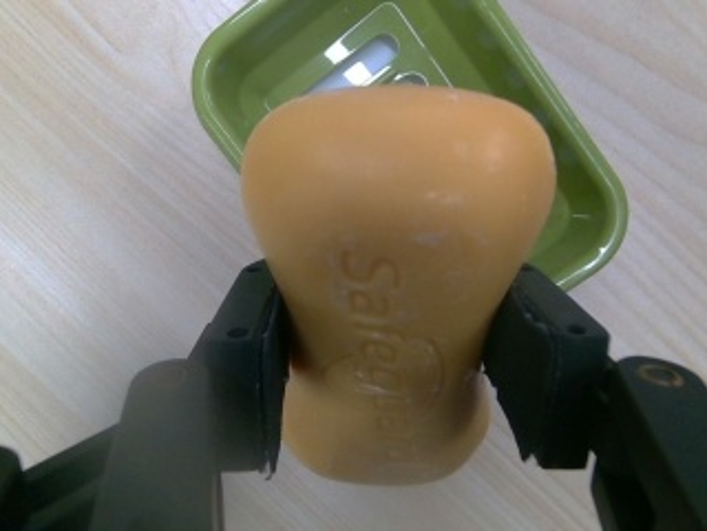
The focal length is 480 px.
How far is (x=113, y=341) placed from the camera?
0.20 meters

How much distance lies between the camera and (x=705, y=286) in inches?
7.19

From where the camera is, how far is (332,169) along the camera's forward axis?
68 millimetres

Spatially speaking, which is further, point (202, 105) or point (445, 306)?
point (202, 105)

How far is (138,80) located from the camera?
182 mm

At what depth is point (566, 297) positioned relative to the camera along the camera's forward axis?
82 mm

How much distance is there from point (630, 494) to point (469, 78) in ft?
0.45

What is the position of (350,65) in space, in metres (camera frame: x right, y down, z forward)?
(-0.001, -0.071, 0.171)

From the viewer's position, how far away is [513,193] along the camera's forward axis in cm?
7.0

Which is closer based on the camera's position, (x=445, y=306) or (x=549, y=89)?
(x=445, y=306)

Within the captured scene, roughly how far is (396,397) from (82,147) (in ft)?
0.55

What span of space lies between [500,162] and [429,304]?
2.4cm

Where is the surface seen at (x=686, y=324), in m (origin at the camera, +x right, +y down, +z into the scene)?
(0.127, 0.022, 0.184)

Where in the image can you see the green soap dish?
(564, 186)

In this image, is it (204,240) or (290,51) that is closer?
(290,51)

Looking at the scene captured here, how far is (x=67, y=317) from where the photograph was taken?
0.20 m

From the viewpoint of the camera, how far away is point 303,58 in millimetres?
166
